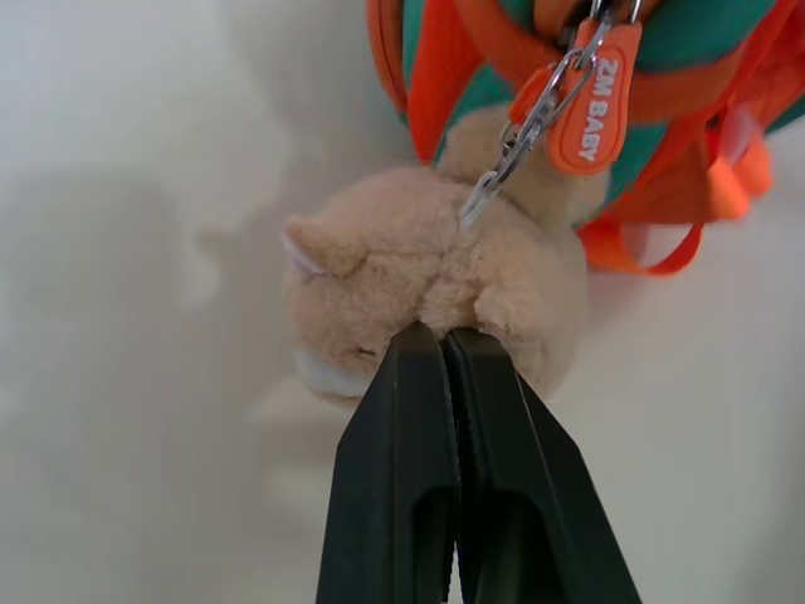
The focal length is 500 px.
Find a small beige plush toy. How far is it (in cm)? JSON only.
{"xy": [384, 261], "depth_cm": 9.7}
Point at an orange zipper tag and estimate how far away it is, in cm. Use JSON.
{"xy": [588, 135], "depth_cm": 8.5}
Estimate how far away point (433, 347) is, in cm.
8.0
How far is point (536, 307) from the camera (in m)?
0.094
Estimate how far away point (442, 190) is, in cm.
10.2
